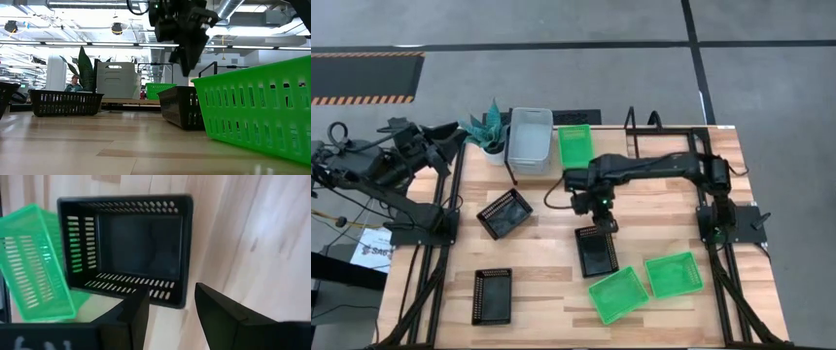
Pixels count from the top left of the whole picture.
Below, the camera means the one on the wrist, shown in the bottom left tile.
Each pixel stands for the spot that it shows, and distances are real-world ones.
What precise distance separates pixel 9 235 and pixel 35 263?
56 mm

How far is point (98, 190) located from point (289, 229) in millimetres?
247

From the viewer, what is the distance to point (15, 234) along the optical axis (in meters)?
0.24

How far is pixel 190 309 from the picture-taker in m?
0.23

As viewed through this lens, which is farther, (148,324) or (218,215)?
(148,324)

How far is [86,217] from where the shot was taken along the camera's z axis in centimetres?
22.2

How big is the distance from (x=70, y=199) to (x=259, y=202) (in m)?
0.22

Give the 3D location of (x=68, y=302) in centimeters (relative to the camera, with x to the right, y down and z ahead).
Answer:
(-15.3, 6.9, 27.2)

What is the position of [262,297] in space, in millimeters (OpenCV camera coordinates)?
(132, 43, 192)

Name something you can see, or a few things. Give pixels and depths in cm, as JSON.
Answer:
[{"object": "black basket", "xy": [129, 248], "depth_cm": 23.2}]

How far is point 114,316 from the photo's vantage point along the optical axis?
6.1cm

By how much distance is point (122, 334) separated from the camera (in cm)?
5.0

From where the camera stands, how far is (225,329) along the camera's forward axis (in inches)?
2.53

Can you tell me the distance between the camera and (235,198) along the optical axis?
0.18 meters

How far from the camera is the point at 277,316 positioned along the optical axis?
0.626 ft

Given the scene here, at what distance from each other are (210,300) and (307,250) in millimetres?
167

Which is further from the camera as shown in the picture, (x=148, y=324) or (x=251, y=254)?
(x=148, y=324)

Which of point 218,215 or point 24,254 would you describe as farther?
point 24,254
